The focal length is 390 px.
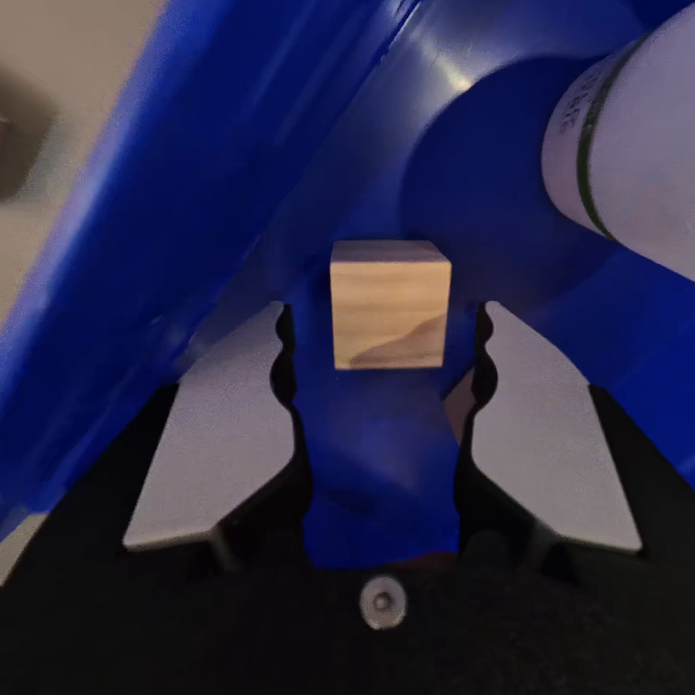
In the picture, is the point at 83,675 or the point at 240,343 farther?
the point at 240,343

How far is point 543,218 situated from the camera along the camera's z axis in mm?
154

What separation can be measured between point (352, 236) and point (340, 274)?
41 millimetres

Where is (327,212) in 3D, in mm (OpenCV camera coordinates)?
(-7, -54, 154)

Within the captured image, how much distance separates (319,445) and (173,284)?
12.2cm

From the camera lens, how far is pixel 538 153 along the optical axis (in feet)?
0.469

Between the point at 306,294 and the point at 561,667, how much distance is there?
145 millimetres

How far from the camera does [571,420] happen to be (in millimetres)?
77

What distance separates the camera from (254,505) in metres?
0.068

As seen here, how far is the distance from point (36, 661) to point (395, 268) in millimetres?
108

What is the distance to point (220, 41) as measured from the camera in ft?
0.172

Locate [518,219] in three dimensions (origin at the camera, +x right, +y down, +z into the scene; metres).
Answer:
(0.072, -0.054, 0.154)

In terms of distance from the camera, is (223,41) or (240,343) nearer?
(223,41)

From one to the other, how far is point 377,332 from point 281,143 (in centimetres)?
6.3

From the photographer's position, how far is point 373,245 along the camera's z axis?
149 mm

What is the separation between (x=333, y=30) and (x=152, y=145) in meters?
0.050

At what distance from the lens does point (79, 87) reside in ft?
0.454

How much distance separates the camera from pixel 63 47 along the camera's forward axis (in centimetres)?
13.4

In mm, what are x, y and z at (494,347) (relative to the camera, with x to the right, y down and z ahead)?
(39, 0, 99)

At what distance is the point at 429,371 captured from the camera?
18.6 centimetres
